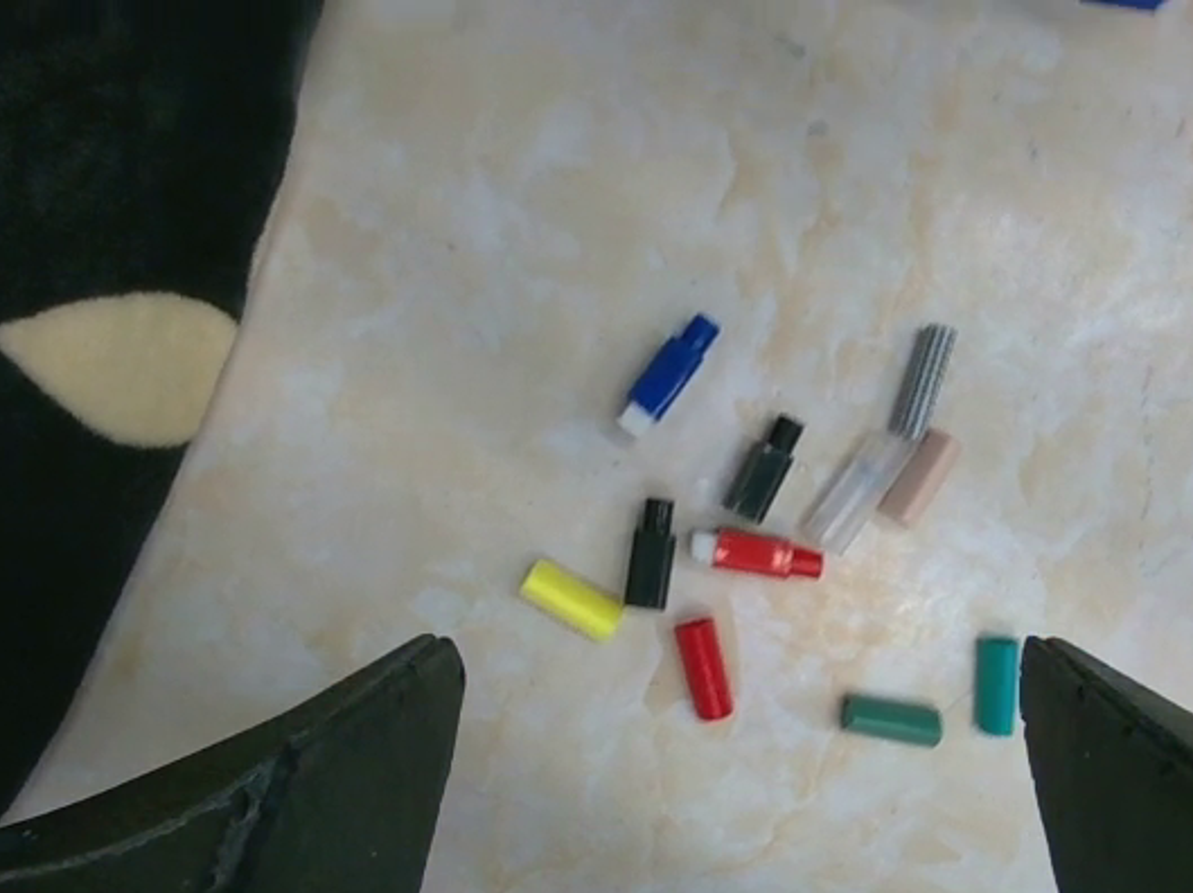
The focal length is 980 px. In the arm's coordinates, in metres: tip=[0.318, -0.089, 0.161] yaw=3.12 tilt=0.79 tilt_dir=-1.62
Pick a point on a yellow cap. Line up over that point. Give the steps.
Yellow cap: at (558, 591)
Spot straight below the gripper: (723, 566)
Gap right in the picture: about -0.049 m
Gap up in the picture: about -0.008 m
Picture right, in the arm's axes = (cos(yaw), sin(yaw)) = (cos(3.12), sin(3.12)) = (-1.000, 0.022)
Picture up, in the arm's axes = (-sin(yaw), cos(yaw)) = (-0.022, -1.000)
Move = gap right * picture right + gap up * picture up = -0.049 * (-1.000, 0.022) + (-0.008) * (-0.022, -1.000) = (0.049, 0.007) m
New position = tip + move = (0.318, -0.089) + (0.049, 0.007) = (0.367, -0.082) m
Distance to move = sqrt(0.049^2 + 0.007^2) = 0.049 m
Already lined up (within 0.02 m)? 0.049 >= 0.02, so no
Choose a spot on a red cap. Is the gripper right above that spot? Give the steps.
Red cap: at (704, 675)
Spot straight below the gripper: (723, 566)
Gap right in the picture: about -0.005 m
Gap up in the picture: about -0.034 m
Picture right, in the arm's axes = (cos(yaw), sin(yaw)) = (cos(3.12), sin(3.12)) = (-1.000, 0.022)
Picture up, in the arm's axes = (-sin(yaw), cos(yaw)) = (-0.022, -1.000)
Move = gap right * picture right + gap up * picture up = -0.005 * (-1.000, 0.022) + (-0.034) * (-0.022, -1.000) = (0.006, 0.034) m
New position = tip + move = (0.318, -0.089) + (0.006, 0.034) = (0.324, -0.055) m
Distance to move = sqrt(0.006^2 + 0.034^2) = 0.035 m
Lined up (within 0.02 m)? 0.035 >= 0.02, so no
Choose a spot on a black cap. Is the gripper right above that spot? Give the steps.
Black cap: at (783, 429)
Spot straight below the gripper: (723, 566)
Gap right in the picture: about 0.018 m
Gap up in the picture: about 0.040 m
Picture right, in the arm's axes = (cos(yaw), sin(yaw)) = (cos(3.12), sin(3.12)) = (-1.000, 0.022)
Picture up, in the arm's axes = (-sin(yaw), cos(yaw)) = (-0.022, -1.000)
Move = gap right * picture right + gap up * picture up = 0.018 * (-1.000, 0.022) + 0.040 * (-0.022, -1.000) = (-0.019, -0.040) m
New position = tip + move = (0.318, -0.089) + (-0.019, -0.040) = (0.299, -0.129) m
Distance to move = sqrt((-0.019)^2 + (-0.040)^2) = 0.044 m
Lined up (within 0.02 m)? 0.044 >= 0.02, so no
